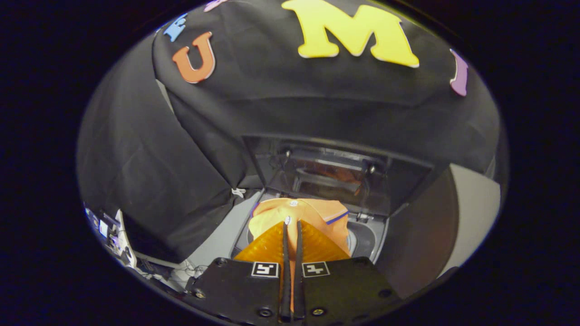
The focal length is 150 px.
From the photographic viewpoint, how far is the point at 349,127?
0.484m

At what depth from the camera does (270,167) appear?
0.356m

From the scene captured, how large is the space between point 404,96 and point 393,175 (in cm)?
33.2

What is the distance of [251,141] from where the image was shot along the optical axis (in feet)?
1.041

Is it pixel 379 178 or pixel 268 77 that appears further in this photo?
pixel 268 77

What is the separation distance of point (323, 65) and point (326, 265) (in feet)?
1.647

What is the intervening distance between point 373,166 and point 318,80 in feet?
1.154

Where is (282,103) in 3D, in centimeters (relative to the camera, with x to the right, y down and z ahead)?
(-4.2, -27.5, 49.0)

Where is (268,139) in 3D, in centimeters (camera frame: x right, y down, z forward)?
(-5.2, -6.8, 29.4)

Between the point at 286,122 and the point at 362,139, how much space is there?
0.299 metres

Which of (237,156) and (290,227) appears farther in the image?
(237,156)

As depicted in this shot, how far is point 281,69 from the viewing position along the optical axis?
1.248 feet

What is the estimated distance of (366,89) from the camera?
35.7cm

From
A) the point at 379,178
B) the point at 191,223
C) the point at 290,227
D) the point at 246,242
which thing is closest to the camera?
the point at 290,227

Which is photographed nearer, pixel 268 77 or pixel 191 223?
pixel 268 77

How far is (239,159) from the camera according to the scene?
973 mm

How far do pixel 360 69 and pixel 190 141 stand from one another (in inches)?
37.17

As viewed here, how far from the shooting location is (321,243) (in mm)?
99

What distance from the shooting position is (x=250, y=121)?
0.599m

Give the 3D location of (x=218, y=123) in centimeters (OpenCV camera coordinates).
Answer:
(-39.5, -27.2, 66.7)

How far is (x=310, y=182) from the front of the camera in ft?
1.111

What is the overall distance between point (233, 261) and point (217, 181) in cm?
109.9

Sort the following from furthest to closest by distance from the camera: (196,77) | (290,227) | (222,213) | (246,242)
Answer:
(222,213), (196,77), (246,242), (290,227)
